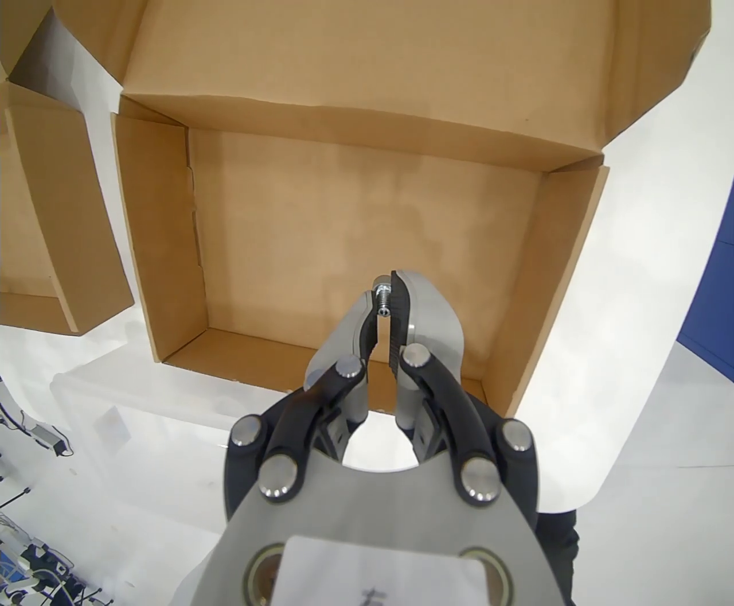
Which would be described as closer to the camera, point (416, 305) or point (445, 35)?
point (416, 305)

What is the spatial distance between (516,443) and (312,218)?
22.3 cm

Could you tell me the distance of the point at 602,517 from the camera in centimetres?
126.5

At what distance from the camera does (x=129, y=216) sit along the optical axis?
18.9 centimetres

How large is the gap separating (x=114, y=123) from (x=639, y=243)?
408 mm

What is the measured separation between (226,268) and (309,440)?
248 millimetres

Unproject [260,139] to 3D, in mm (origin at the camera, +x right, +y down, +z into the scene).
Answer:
(-99, -127, 224)

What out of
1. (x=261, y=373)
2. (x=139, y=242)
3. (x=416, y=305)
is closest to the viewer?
(x=416, y=305)

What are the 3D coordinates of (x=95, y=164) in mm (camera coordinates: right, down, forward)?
(-285, -126, 248)

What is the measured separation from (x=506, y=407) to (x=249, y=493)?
214 mm

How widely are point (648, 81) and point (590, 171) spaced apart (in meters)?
0.050

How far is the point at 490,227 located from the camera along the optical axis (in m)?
0.230

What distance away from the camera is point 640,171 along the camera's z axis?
0.207m

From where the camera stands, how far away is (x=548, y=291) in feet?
0.626

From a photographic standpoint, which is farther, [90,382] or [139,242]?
[90,382]

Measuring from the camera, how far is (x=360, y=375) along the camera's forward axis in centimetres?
8.6

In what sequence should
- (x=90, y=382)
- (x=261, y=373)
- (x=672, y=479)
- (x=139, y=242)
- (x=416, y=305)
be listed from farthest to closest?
(x=672, y=479) → (x=90, y=382) → (x=261, y=373) → (x=139, y=242) → (x=416, y=305)

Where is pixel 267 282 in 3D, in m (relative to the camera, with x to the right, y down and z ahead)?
(-0.109, -0.008, 0.270)

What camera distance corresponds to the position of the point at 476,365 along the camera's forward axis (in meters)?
0.274

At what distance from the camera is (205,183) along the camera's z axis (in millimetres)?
240

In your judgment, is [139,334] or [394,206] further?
[139,334]

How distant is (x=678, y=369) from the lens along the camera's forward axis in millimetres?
976

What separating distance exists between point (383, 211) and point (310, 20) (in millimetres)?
132
